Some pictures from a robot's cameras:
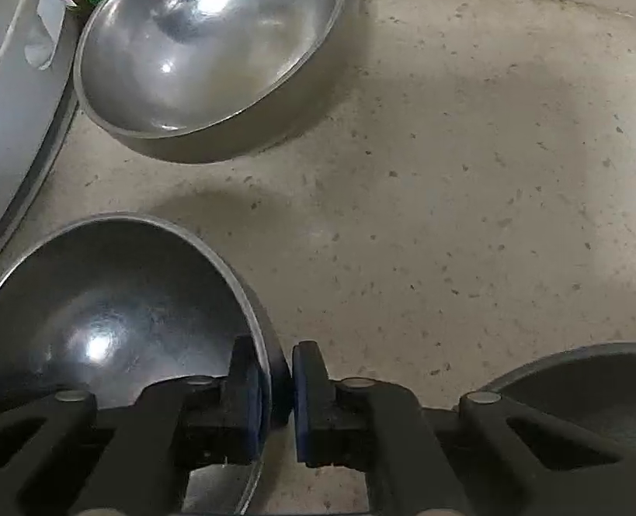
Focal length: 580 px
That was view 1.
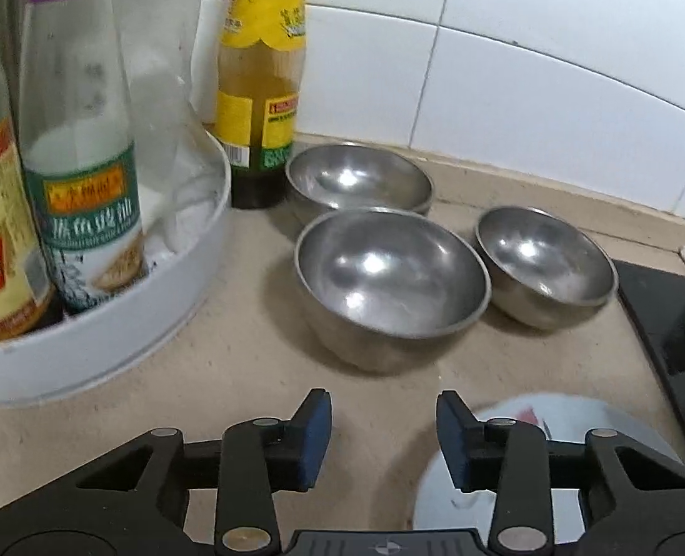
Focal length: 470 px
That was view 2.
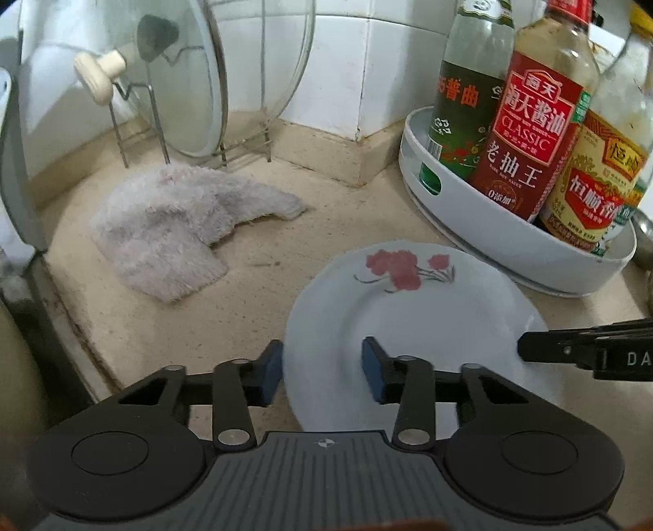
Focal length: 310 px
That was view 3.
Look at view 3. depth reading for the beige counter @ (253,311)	189 millimeters
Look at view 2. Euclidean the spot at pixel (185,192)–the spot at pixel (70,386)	155 millimeters
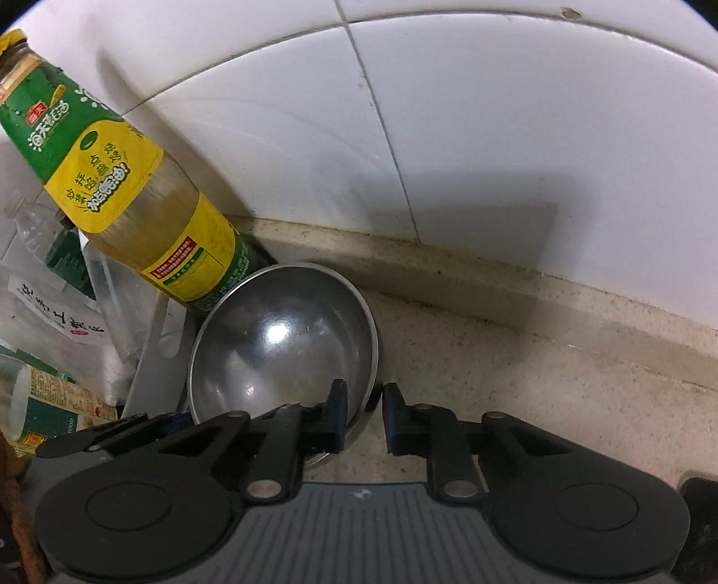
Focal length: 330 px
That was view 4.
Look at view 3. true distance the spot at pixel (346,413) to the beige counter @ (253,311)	92 millimeters
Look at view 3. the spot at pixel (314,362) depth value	143 millimeters
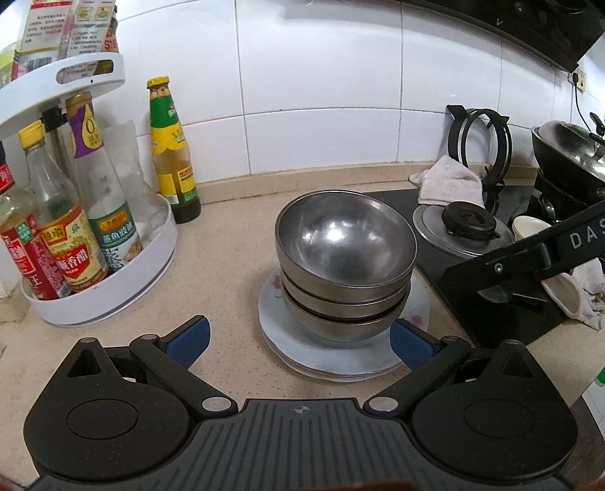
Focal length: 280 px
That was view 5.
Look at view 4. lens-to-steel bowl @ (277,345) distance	184 millimeters
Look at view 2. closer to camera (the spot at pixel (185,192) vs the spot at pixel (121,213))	the spot at pixel (121,213)
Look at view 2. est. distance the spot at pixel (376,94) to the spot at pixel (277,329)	239 millimeters
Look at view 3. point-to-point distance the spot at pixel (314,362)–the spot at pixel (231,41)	281 millimeters
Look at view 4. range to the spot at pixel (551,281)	148 millimeters
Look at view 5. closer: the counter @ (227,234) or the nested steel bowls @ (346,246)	the nested steel bowls
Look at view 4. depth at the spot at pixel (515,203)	122 millimeters
